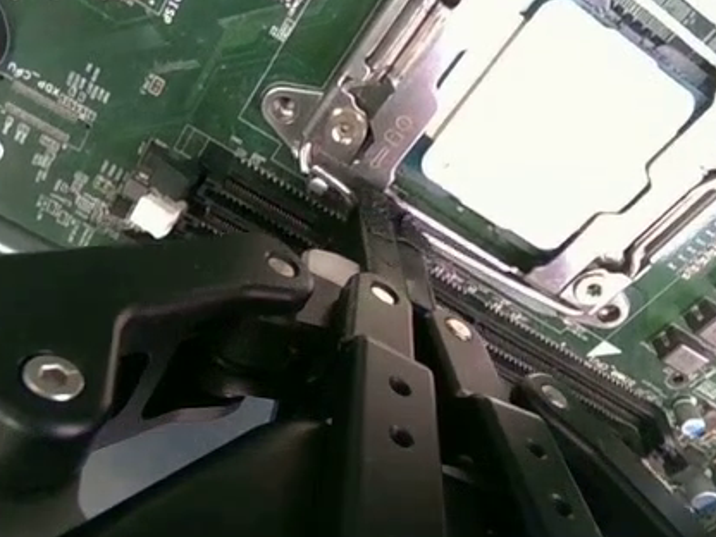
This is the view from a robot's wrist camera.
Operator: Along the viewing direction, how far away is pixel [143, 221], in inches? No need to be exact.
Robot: Approximately 6 in.
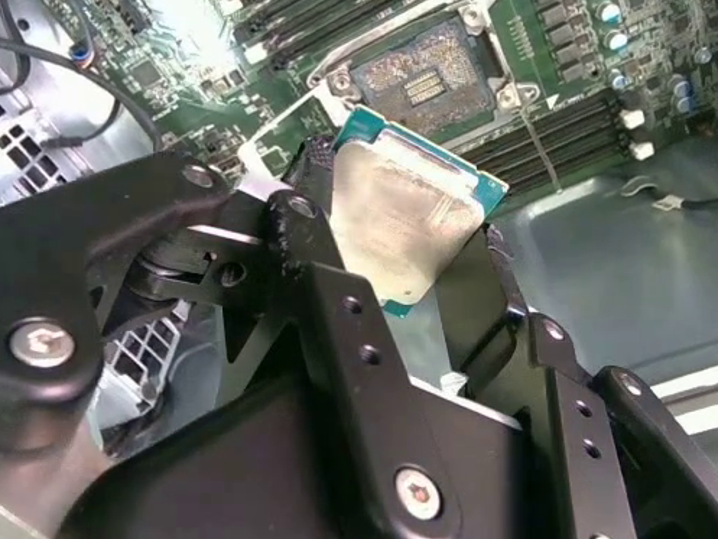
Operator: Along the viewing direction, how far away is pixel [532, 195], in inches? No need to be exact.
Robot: Approximately 13 in.
